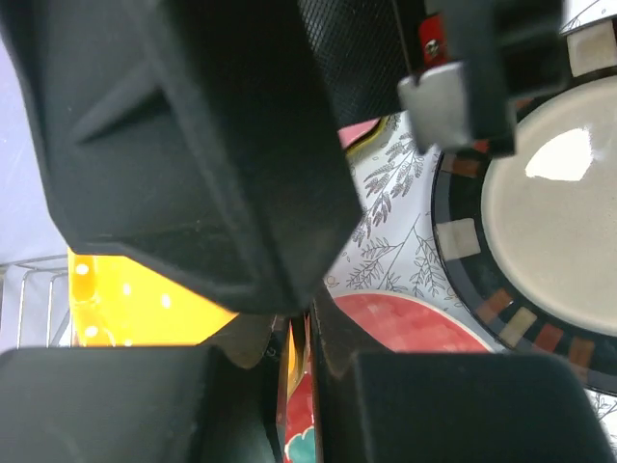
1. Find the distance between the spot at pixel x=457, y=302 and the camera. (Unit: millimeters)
~279 mm.
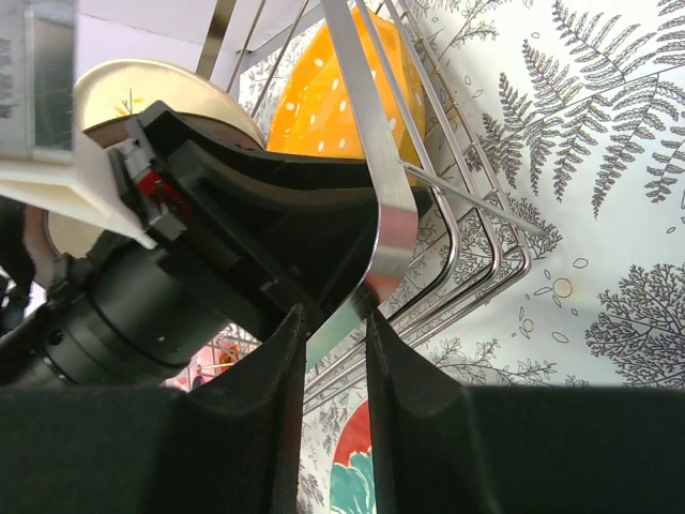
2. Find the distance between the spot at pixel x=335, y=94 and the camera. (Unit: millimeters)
~300 mm.
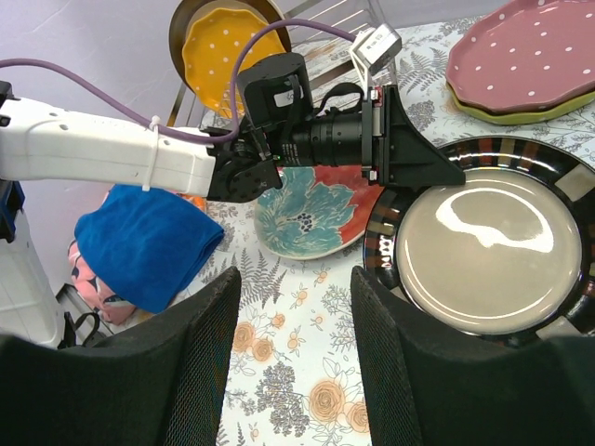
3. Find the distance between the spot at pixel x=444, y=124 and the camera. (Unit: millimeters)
~483 mm.
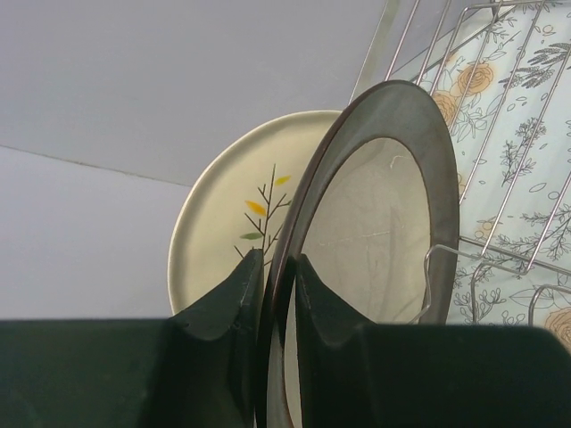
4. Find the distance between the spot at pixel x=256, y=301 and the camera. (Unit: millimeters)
~104 mm.
